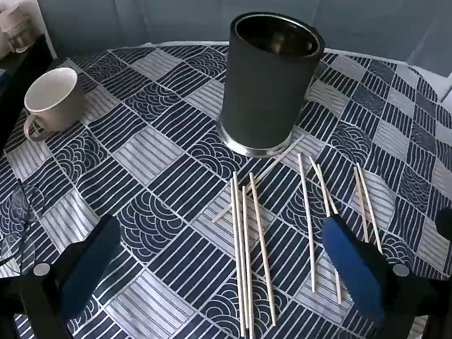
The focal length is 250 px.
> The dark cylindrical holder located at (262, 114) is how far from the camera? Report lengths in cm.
29.3 centimetres
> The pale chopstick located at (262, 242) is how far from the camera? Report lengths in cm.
27.7 centimetres
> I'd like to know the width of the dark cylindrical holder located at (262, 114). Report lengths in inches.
3.8 inches
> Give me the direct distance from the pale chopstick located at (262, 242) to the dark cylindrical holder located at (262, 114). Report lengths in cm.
15.2 centimetres
